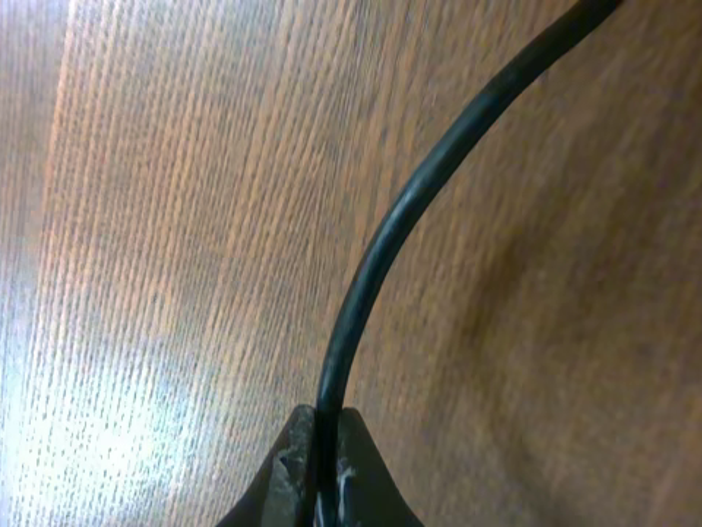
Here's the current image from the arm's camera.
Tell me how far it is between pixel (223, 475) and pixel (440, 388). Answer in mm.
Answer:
I'd say 75mm.
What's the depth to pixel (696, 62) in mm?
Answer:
It's 106mm away.
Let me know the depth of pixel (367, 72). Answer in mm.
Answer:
Looks like 122mm.
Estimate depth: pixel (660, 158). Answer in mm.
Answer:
110mm, roughly.
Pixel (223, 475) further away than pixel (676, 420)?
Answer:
yes
